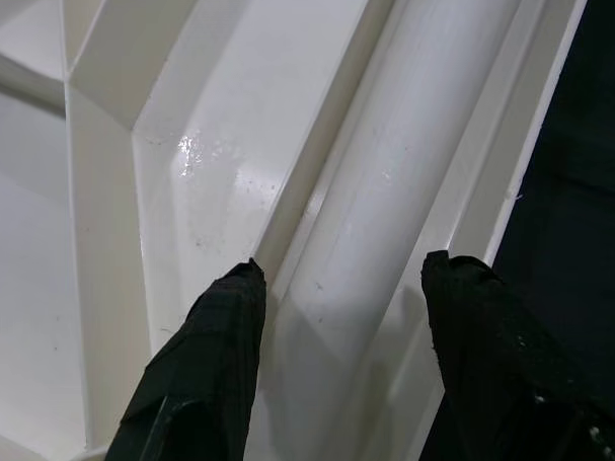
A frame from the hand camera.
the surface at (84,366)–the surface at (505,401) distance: 10.4 centimetres
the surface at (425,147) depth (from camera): 10.5 centimetres
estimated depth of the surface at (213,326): 7.2 centimetres
